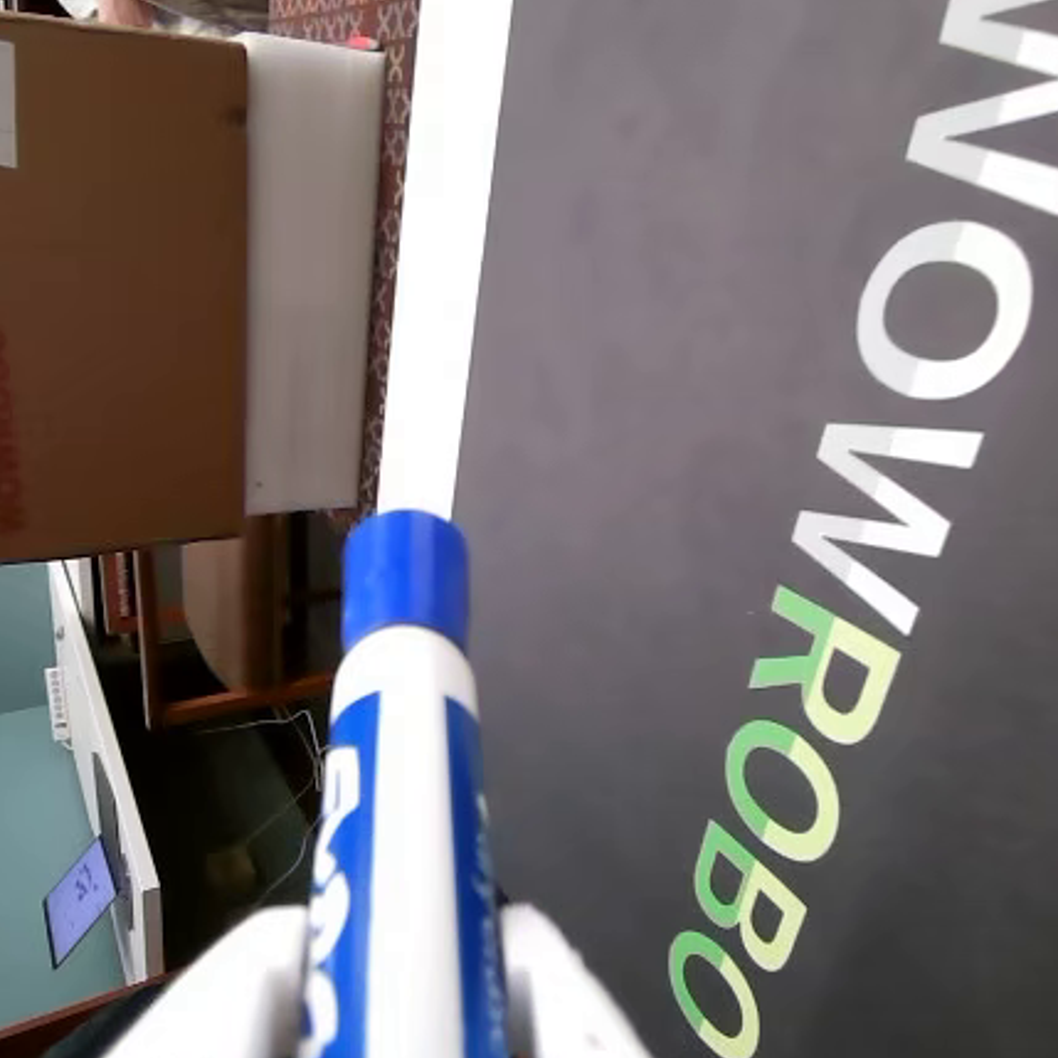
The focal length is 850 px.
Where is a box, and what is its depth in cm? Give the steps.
Location: (80, 144)
Edges: (69, 23), (132, 549)
Size in pixels = sqrt((132 - 69)^2 + (549 - 23)^2) = 530 px
Actual size: about 39.6 cm
Distance = focal length * actual size / size in pixels = 850 * 39.6 / 530 = 63.5 cm
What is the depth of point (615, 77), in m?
0.272
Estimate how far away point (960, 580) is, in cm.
19.4
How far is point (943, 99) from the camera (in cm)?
18.5
